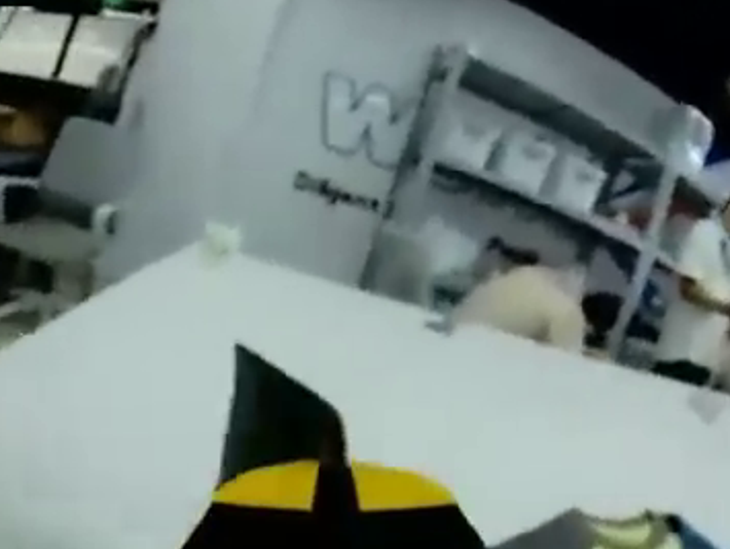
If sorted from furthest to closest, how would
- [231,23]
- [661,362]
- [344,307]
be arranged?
[231,23] → [661,362] → [344,307]

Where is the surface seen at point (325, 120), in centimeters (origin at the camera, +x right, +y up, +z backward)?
(-22.3, 91.7, -249.0)

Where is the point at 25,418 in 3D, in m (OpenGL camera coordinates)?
(-0.233, -0.102, -0.225)

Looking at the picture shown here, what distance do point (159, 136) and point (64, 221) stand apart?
730 mm

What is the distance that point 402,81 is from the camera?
249.7cm

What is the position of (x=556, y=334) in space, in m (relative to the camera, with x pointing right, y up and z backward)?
(0.684, -0.211, -1.449)

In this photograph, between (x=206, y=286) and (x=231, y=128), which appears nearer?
(x=206, y=286)

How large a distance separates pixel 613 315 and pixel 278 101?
2438 mm

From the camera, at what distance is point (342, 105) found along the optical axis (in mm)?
2485

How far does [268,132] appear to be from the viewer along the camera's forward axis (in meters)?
2.448

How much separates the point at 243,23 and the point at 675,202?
3.006 metres

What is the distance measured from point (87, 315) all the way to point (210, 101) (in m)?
2.031

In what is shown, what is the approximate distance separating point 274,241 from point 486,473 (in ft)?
7.703

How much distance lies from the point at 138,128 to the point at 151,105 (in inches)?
5.56

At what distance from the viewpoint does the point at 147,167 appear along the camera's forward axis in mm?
2110

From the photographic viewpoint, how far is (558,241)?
281.7 centimetres

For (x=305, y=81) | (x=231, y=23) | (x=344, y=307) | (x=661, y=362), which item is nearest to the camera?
(x=344, y=307)

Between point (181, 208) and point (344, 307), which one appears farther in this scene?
point (181, 208)

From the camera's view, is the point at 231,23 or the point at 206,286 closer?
the point at 206,286

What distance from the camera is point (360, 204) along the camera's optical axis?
2.625 m

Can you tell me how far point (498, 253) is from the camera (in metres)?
2.773

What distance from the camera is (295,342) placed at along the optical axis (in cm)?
56.1

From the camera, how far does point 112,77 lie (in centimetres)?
186.6
